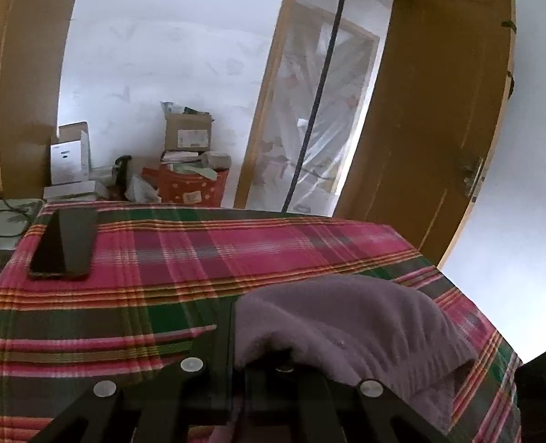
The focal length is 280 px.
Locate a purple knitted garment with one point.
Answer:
(351,326)

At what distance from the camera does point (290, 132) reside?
5.605 ft

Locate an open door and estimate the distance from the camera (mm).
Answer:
(433,121), 1176 mm

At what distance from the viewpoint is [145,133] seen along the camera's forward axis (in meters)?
1.153

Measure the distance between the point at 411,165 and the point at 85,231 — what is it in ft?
4.741

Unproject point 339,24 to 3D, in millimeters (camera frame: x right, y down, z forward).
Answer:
(465, -1250, 1431)

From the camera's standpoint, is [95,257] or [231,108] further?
[231,108]

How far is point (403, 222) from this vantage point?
1.353 meters

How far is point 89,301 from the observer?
22.8 cm

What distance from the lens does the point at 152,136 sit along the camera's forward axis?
3.834 feet

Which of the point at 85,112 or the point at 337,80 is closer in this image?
the point at 85,112

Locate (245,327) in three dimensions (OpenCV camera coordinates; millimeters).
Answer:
(-9, 39, 97)

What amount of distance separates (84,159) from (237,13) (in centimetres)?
96.3

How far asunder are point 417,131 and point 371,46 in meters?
0.775

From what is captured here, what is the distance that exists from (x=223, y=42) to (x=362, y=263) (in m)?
1.134

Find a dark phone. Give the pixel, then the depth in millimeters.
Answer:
[63, 244], 277 millimeters

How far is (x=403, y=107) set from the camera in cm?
140.5

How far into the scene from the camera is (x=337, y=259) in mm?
458

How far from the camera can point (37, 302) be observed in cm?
19.4

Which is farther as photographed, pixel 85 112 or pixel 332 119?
pixel 332 119
